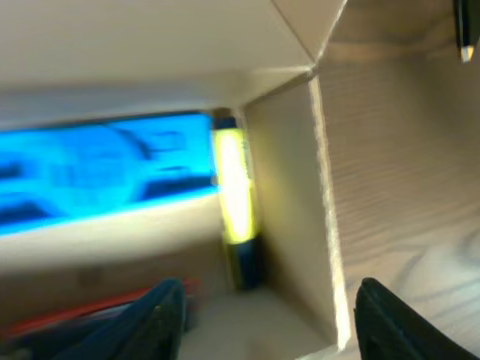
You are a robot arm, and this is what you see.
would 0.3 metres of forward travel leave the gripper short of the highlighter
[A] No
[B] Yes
A
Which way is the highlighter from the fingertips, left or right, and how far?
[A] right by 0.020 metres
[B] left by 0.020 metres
B
